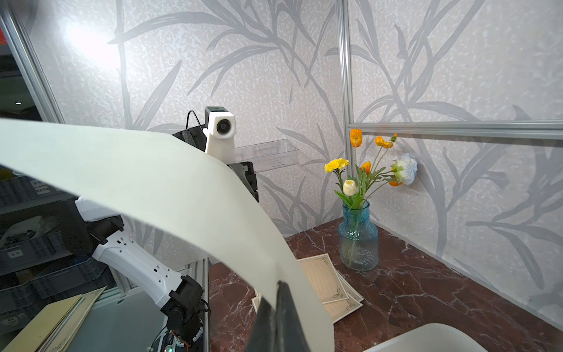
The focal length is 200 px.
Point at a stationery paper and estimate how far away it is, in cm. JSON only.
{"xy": [319, 270], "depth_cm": 66.4}
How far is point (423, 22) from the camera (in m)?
0.549
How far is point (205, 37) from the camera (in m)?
0.675
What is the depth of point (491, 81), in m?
0.455
